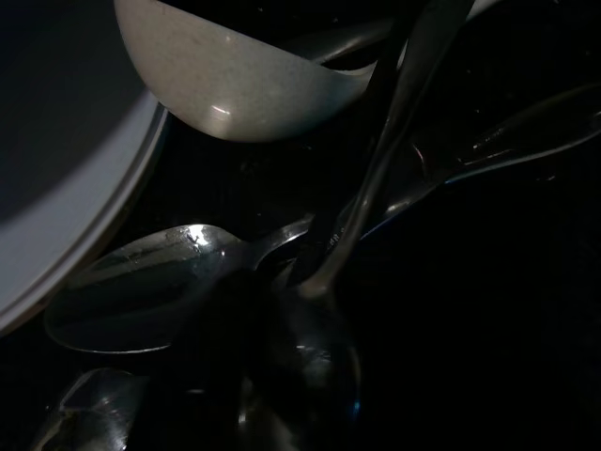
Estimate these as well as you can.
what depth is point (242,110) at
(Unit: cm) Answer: Point (242,110) sits about 11.1 cm away.
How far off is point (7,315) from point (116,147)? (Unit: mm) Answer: It comes to 68 mm.
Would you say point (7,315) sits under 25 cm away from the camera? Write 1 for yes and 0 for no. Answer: 1
